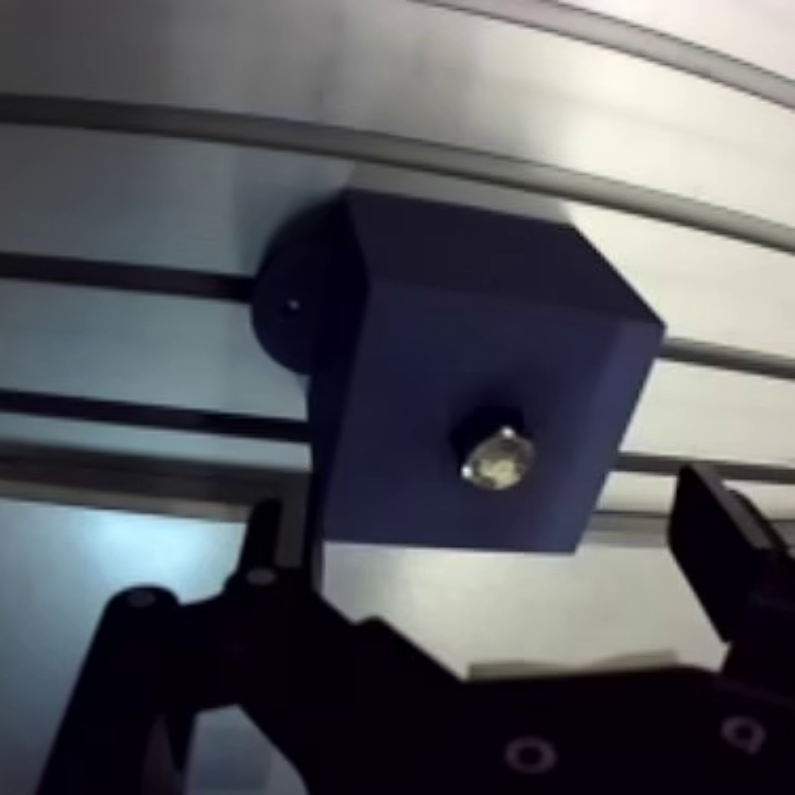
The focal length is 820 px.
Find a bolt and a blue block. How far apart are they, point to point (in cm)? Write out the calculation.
Bolt: at (495, 455), depth ≈ 19.4 cm
Blue block: at (411, 339), depth ≈ 18.3 cm
Gap across the image ≈ 3.4 cm
Depth gap = 19.4 − 18.3 = 1.1 cm
Straight-line distance = √(gap across the image² + depth gap²) = √(3.4² + 1.1²) = 3.6 cm
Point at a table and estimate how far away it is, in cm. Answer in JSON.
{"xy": [102, 98], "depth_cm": 20.9}
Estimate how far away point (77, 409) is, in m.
0.268
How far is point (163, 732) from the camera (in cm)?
10.2
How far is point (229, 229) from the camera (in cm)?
23.6
